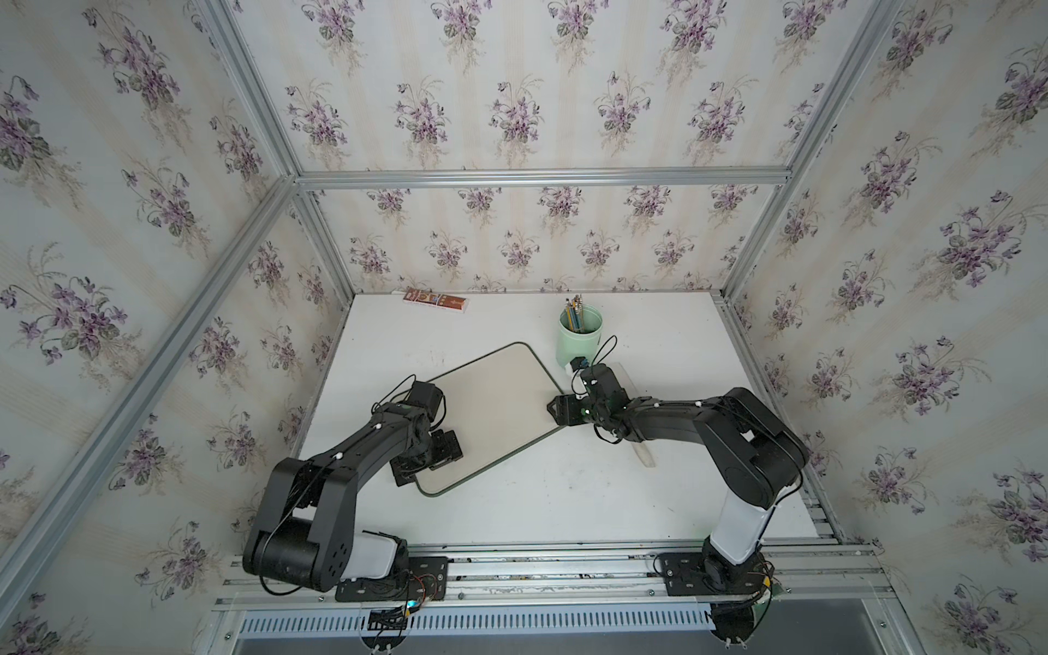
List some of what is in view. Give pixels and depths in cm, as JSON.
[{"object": "red snack packet", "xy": [444, 301], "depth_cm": 120.0}, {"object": "white ventilation grille", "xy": [248, 624], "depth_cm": 70.3}, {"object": "coloured pencils bundle", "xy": [574, 309], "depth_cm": 95.3}]
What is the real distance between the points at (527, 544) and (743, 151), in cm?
101.0
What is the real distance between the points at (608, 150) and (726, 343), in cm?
61.8
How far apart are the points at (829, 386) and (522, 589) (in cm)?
79.5
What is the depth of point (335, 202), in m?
1.048
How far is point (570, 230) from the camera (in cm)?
112.2
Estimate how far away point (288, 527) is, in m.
0.419
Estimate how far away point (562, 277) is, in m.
1.235
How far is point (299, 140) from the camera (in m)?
0.906
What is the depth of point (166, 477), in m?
0.638
